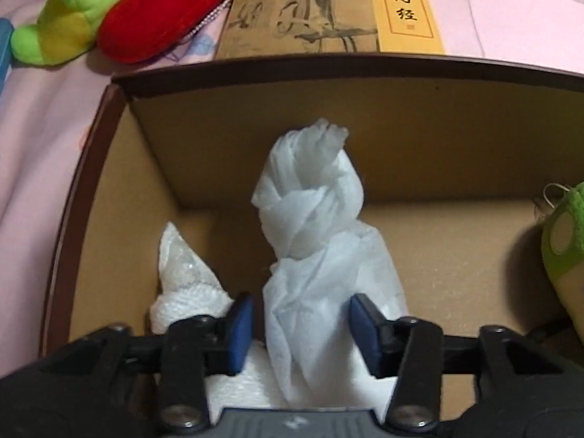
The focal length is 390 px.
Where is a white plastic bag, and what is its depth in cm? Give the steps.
Pixel: (308, 192)
Endpoints: (271, 277), (393, 265)
Apparent size = √((393 - 271)² + (277 - 265)²) = 123 px
Physical size ≈ 4.8 cm
Depth = focal length × physical size / apparent size = 390 × 4.8 / 123 = 15.2 cm
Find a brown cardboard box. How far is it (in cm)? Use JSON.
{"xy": [455, 146], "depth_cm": 18.6}
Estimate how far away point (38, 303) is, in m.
0.216
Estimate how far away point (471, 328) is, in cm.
19.9
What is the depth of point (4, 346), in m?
0.201
